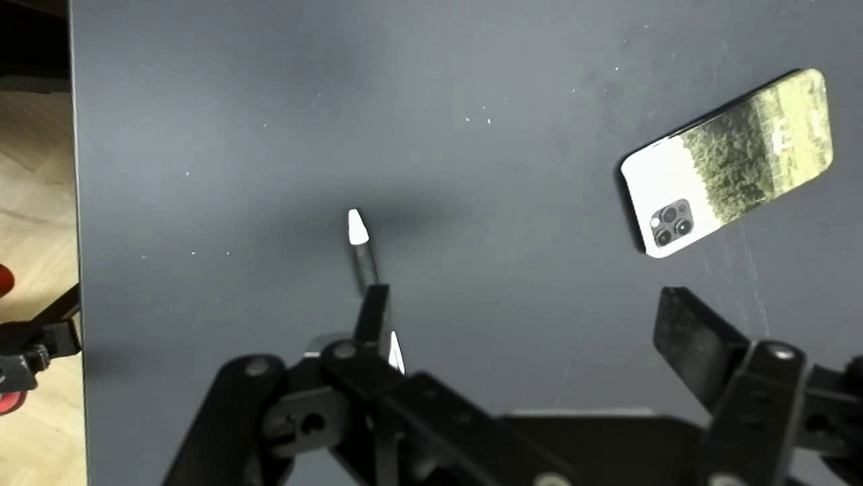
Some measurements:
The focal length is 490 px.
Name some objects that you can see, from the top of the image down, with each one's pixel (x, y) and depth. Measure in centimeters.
1. smartphone: [698, 179], 32.5 cm
2. black and white pen: [363, 256], 29.4 cm

